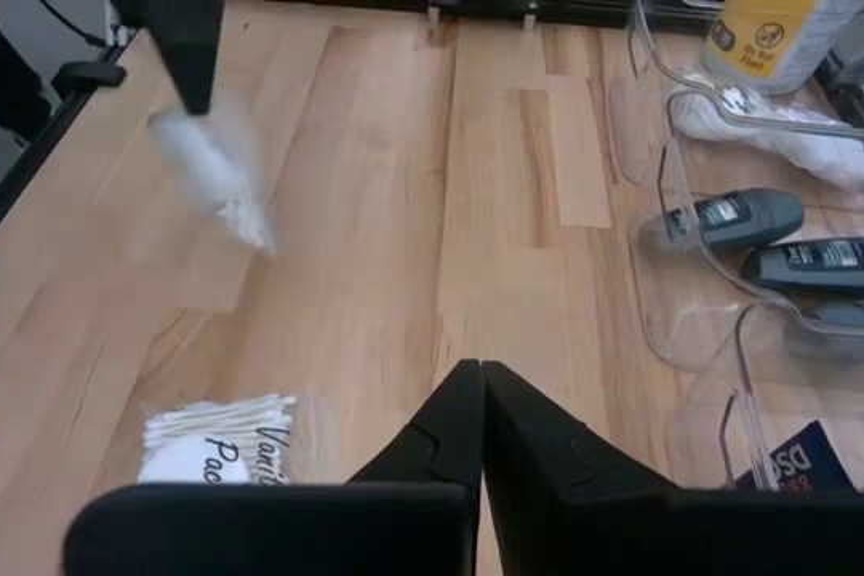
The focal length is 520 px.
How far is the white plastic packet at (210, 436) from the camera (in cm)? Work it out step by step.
Real size ≈ 7.9 cm
Endpoints: (144, 435), (288, 439)
Size in pixels = √((288 − 144)² + (439 − 435)²) = 144 px
Distance = focal length × real size ÷ size in pixels = 520 × 7.9 ÷ 144 = 28.5 cm
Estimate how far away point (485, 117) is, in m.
0.483
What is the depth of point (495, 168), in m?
0.445
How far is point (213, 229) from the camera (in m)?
0.391
